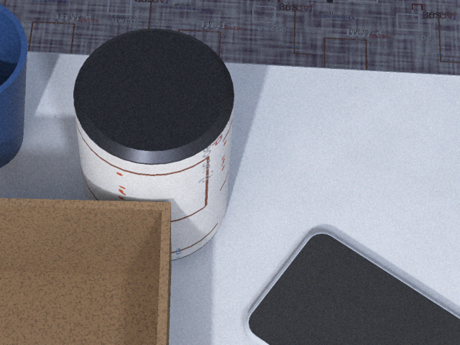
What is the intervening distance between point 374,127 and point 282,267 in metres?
0.10

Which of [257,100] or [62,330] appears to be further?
[257,100]

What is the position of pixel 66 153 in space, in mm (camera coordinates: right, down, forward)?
(-88, -10, 713)

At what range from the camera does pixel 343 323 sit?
66.1cm

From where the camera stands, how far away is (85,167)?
0.63 m

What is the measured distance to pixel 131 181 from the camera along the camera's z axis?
23.89 inches

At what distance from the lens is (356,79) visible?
0.74 metres

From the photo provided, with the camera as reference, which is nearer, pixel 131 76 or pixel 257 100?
pixel 131 76

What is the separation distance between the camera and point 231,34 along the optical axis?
154.0 cm

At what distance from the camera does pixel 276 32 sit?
1.54 meters

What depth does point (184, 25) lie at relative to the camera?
60.77 inches

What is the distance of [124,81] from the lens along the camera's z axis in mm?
606

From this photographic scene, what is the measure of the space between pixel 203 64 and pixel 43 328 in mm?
159

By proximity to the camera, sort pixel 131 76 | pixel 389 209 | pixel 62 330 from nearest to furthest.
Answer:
pixel 131 76 < pixel 62 330 < pixel 389 209

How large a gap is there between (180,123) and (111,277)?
116 mm

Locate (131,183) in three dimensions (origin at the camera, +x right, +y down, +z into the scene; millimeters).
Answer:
(-45, 5, 609)

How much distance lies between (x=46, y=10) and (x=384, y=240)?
0.93 meters

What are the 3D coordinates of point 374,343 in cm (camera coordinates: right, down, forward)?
(7.2, 8.5, 65.7)

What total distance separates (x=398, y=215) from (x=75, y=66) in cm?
19.8

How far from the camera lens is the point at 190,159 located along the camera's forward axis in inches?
23.43

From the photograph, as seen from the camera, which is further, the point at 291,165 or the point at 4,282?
the point at 291,165

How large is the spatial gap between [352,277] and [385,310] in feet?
0.08

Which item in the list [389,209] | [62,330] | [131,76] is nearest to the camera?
[131,76]
